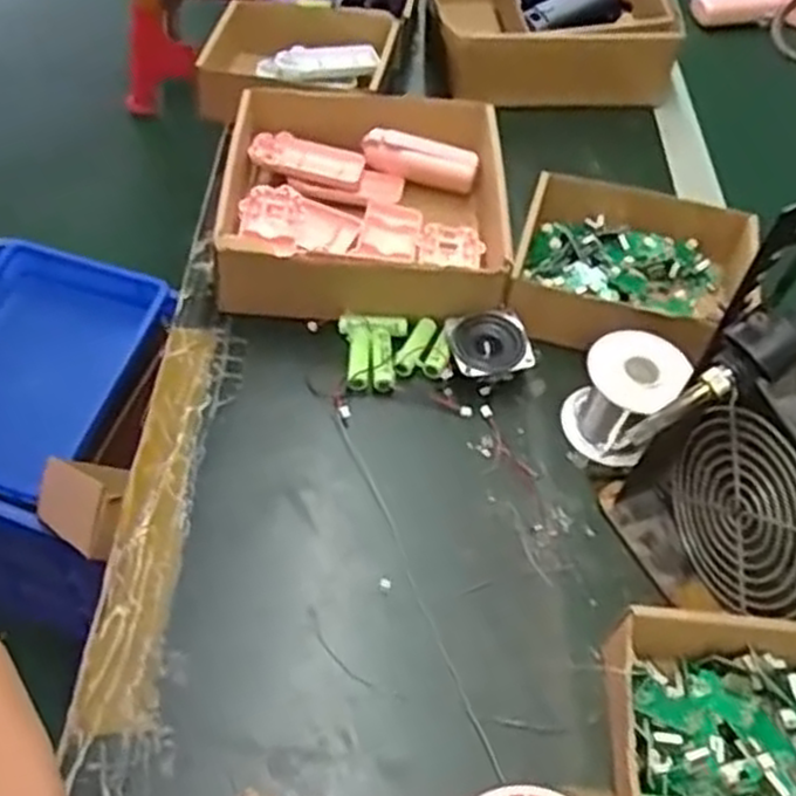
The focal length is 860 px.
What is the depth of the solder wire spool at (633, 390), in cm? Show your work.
Endpoints: (657, 335), (580, 454)
True size ≈ 9.3 cm
Size in pixels = √((657 - 580)² + (454 - 335)²) = 142 px
Depth = focal length × true size / size in pixels = 860 × 9.3 / 142 = 56.3 cm
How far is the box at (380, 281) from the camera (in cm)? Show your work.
Endpoints: (216, 212), (509, 210)
True size ≈ 23.5 cm
Size in pixels = √((509 - 216)² + (212 - 210)²) = 293 px
Depth = focal length × true size / size in pixels = 860 × 23.5 / 293 = 69.0 cm
